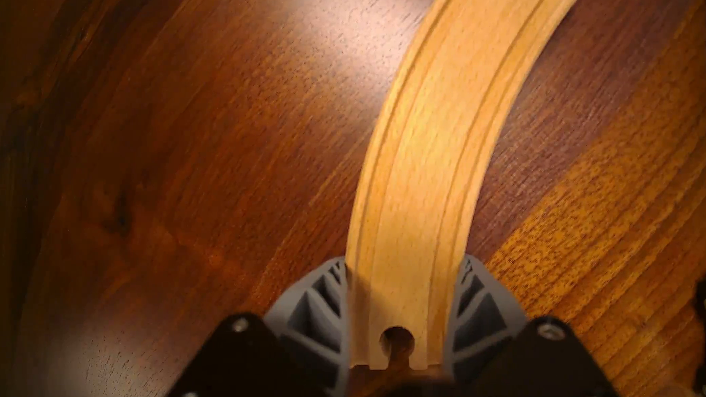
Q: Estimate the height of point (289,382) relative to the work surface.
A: 64 mm
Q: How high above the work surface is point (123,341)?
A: 0 mm
